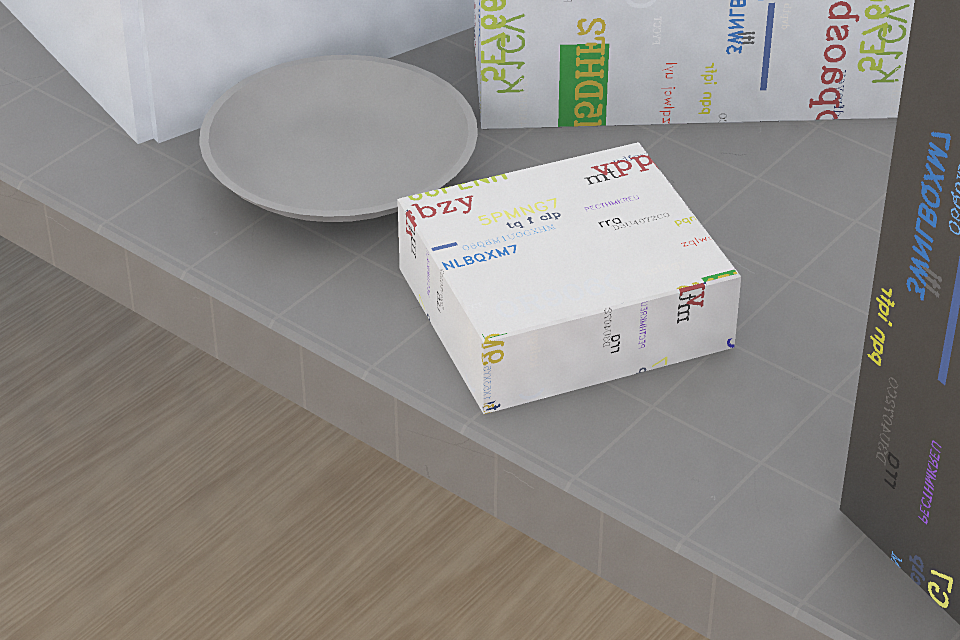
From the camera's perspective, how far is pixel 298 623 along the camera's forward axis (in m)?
1.390

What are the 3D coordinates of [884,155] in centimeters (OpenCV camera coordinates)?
(13.5, -5.5, 73.5)

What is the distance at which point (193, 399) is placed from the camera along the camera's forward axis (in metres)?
1.551

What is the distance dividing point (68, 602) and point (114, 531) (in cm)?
6.6

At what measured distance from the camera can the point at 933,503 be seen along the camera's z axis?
566mm

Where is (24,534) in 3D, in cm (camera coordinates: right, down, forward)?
(-30.0, 14.1, 145.0)

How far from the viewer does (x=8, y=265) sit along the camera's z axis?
166.6 cm

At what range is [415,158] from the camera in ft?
2.385

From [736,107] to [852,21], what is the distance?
0.160ft

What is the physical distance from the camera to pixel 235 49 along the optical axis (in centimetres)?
73.8

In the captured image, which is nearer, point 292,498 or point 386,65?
point 386,65

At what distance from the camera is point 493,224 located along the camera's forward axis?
0.659m

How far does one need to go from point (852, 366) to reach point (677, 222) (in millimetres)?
67

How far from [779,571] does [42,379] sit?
1.053m

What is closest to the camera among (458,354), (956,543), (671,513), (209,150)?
(956,543)

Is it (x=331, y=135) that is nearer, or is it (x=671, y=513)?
(x=671, y=513)

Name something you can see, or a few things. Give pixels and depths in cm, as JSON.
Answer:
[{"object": "box", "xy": [566, 276], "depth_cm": 64.0}]

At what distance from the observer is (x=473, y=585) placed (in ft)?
4.642
